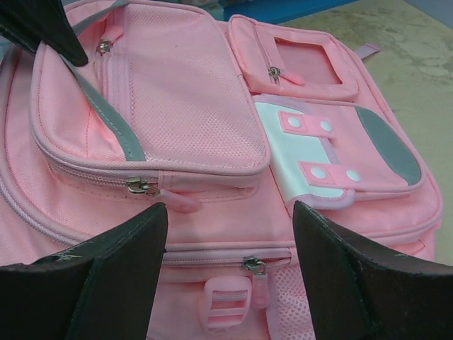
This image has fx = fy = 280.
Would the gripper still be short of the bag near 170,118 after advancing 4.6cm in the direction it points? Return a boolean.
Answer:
true
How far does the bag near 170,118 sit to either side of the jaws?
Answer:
3.9cm left
